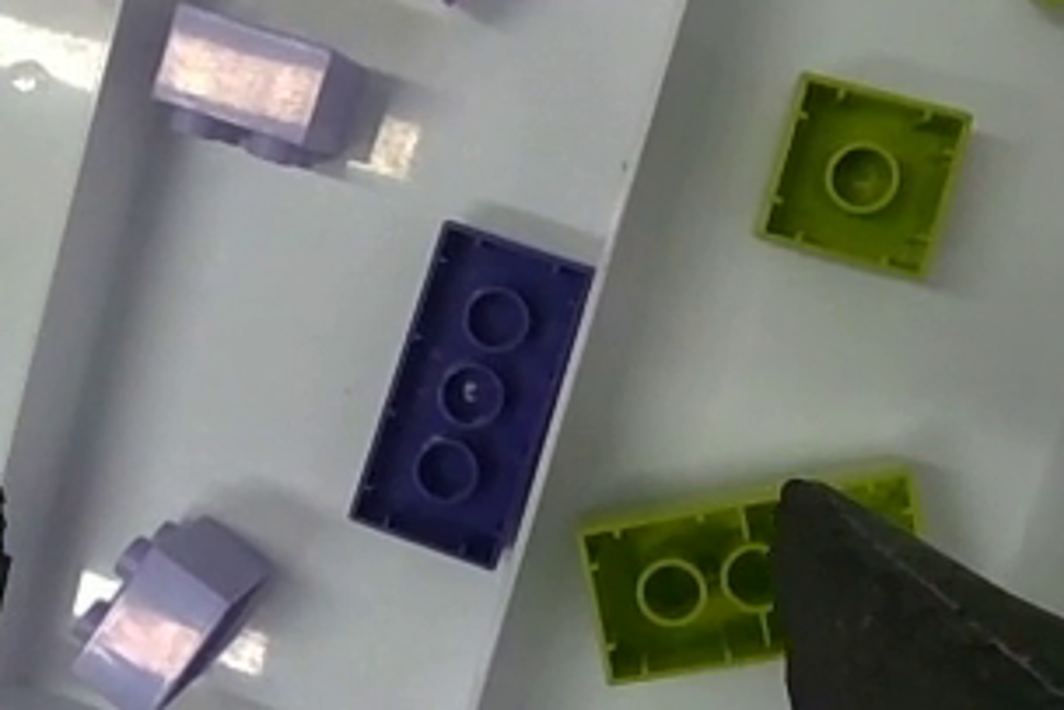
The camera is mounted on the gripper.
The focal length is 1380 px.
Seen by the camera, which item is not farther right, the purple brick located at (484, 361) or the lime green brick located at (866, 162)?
the purple brick
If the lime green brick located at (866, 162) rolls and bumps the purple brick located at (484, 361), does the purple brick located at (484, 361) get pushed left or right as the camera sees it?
left
